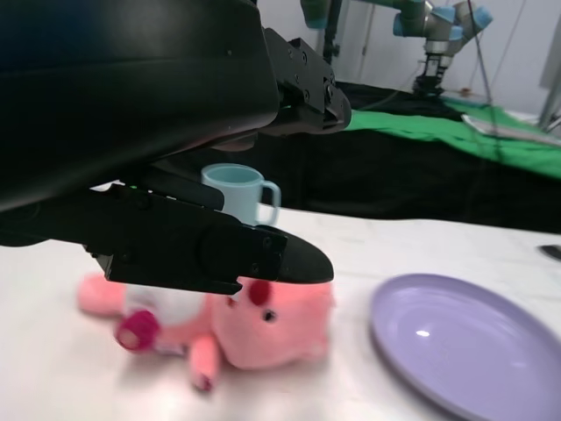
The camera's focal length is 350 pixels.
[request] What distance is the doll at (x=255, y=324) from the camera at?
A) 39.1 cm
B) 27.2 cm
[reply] B
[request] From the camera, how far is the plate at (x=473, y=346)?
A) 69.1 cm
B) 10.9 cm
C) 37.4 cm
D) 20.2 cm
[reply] C
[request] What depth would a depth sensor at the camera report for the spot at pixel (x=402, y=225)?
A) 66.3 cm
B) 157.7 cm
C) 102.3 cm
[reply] A
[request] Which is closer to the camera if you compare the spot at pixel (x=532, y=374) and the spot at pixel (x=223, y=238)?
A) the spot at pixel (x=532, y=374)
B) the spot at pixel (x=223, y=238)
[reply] B
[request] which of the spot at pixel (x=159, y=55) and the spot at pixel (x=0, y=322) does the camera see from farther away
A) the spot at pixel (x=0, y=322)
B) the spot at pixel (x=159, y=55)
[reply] A
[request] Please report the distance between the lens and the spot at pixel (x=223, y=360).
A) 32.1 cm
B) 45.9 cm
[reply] A
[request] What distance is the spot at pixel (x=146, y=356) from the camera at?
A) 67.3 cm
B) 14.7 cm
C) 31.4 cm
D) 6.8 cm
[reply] C
